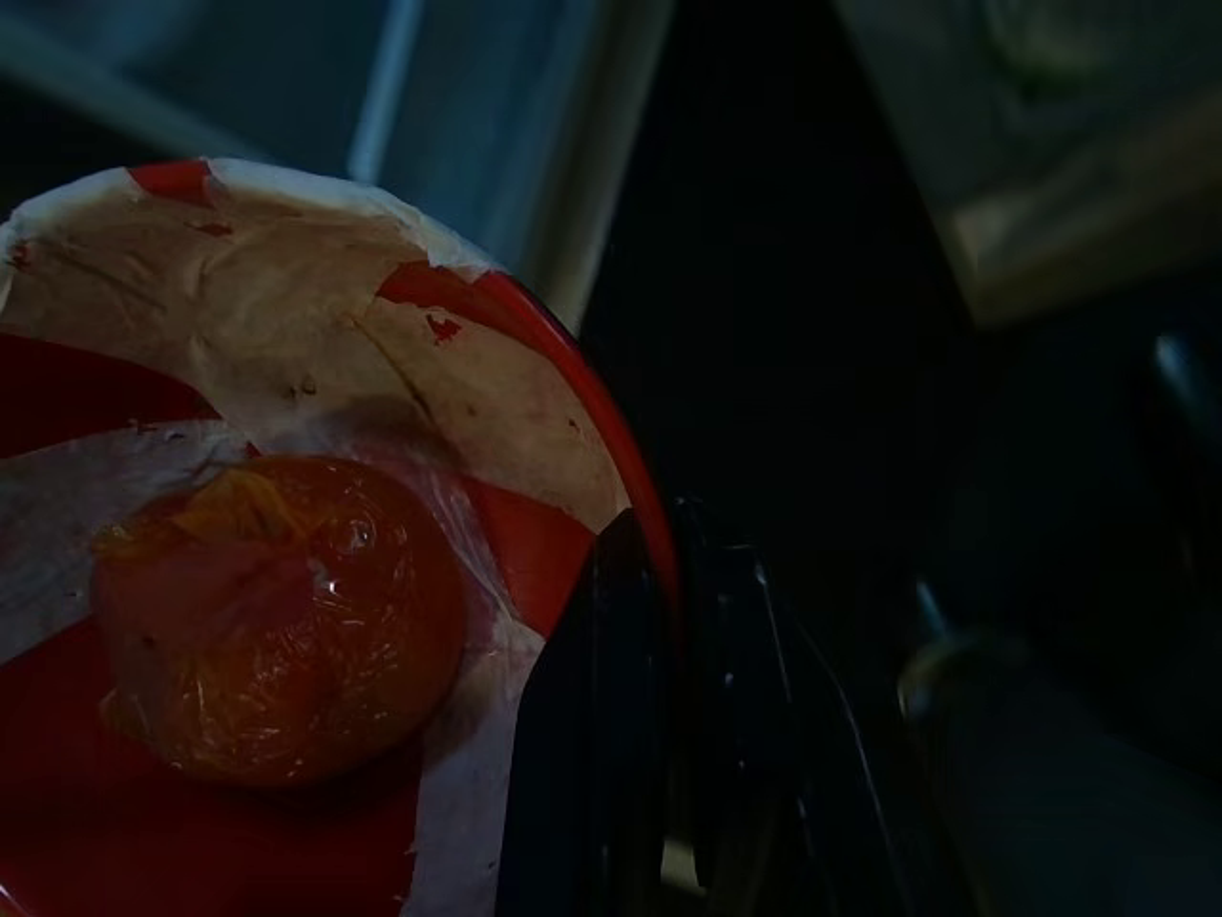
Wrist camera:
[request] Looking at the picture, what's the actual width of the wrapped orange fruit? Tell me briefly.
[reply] About 0.059 m across.
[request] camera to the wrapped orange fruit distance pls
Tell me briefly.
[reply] That's 0.119 m.
